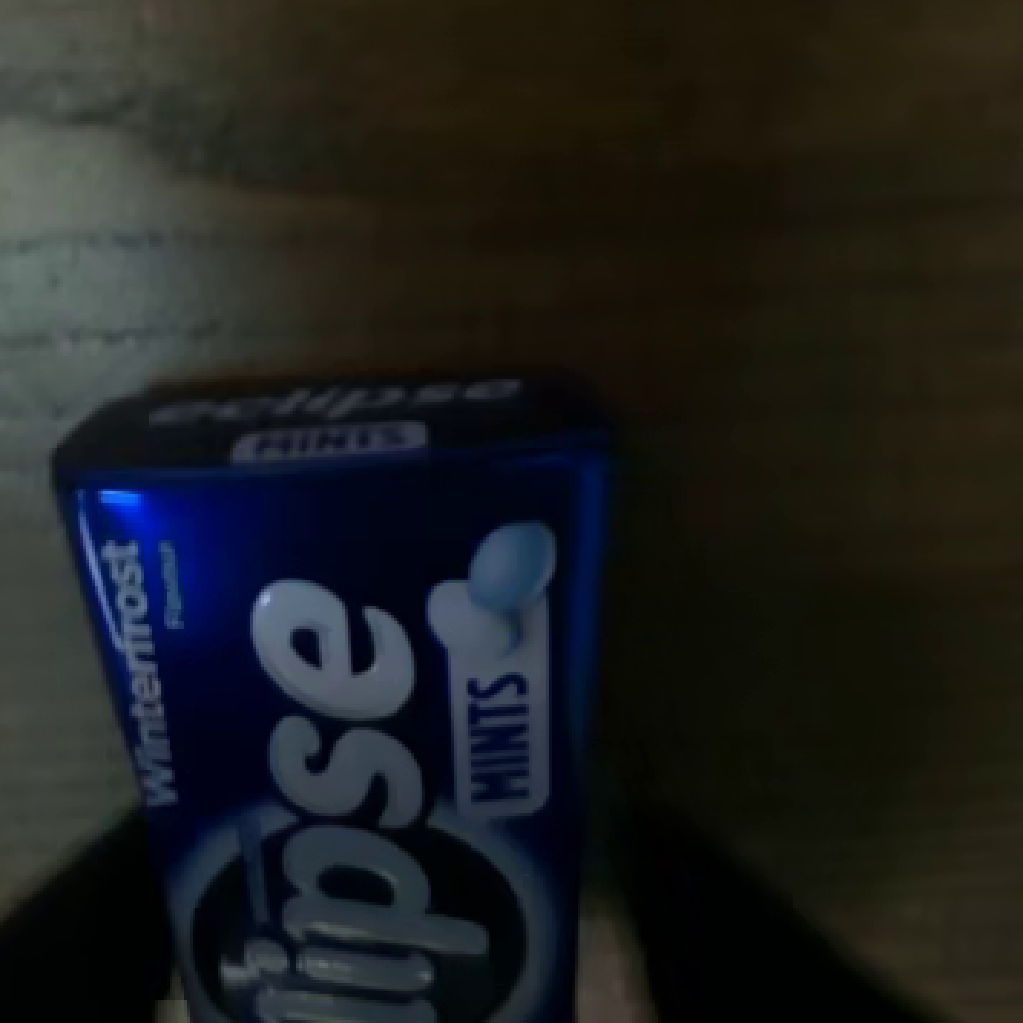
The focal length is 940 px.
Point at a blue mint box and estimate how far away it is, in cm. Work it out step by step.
Location: (343, 711)
Endpoints: (116, 698), (590, 698)
Apparent size = 590 − 116 = 474 px
Physical size ≈ 3.4 cm
Depth = focal length × physical size / apparent size = 940 × 3.4 / 474 = 6.7 cm
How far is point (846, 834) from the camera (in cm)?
10.2
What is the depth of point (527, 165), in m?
0.077
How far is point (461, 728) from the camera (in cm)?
6.7
